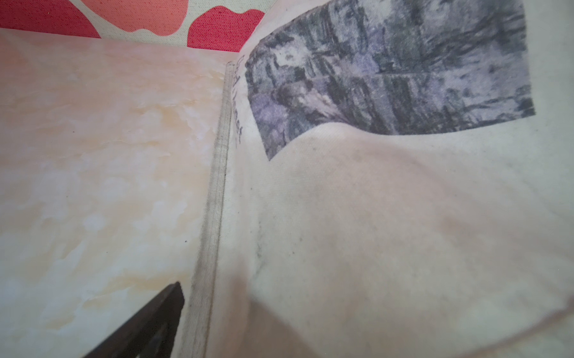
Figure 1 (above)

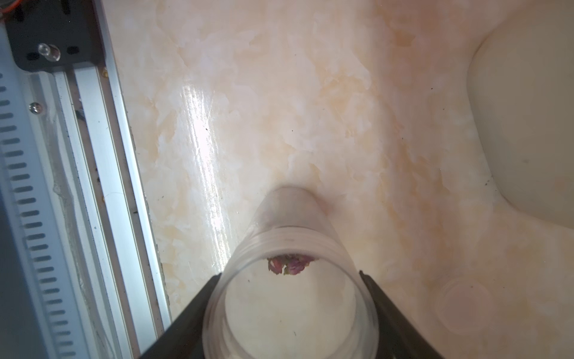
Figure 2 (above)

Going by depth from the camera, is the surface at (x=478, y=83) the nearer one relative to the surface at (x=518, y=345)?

Yep

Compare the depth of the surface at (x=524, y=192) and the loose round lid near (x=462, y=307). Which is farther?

loose round lid near (x=462, y=307)

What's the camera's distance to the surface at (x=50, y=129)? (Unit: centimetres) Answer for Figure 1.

21.5

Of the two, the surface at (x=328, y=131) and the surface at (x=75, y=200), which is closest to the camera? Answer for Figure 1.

surface at (x=328, y=131)

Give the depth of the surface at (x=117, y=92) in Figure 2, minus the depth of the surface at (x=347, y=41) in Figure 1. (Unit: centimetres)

2.6

